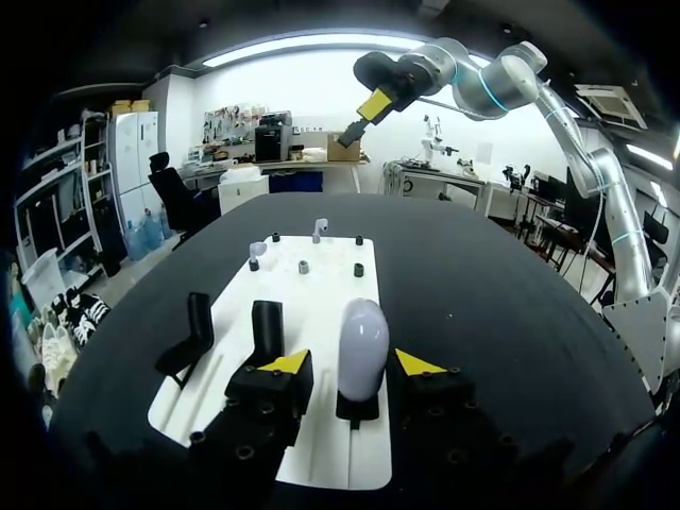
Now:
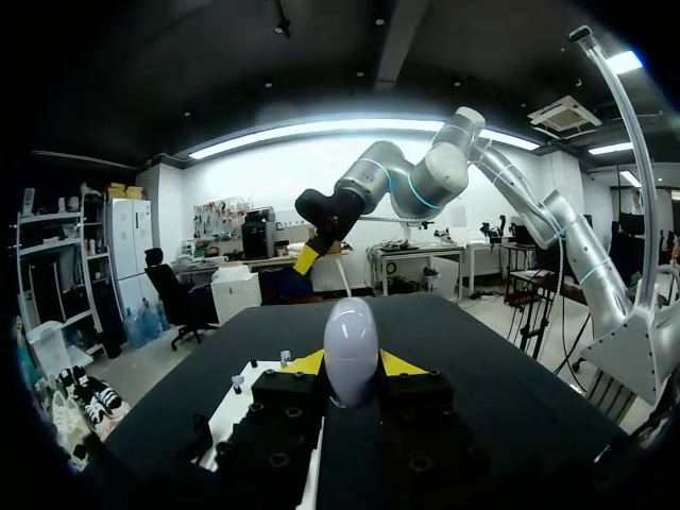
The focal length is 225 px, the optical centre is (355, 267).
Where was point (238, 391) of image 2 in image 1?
[255, 267]
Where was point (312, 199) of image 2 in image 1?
[378, 59]
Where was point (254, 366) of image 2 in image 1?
[276, 240]
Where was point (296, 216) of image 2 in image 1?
[315, 122]
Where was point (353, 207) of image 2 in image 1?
[420, 80]
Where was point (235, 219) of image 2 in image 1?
[248, 123]
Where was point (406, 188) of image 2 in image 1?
[475, 82]
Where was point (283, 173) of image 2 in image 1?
[305, 80]
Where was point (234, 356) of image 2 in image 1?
[248, 234]
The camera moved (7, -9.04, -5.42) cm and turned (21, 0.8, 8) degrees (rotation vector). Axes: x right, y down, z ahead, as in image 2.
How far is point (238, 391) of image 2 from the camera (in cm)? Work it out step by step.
Match in image 1: (255, 267)
Lens distortion: too large to triangulate
Depth by eye ≈ 27.2 cm
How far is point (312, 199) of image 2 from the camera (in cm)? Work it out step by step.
Match in image 1: (378, 59)
Lens distortion: too large to triangulate
Depth by eye ≈ 37.3 cm
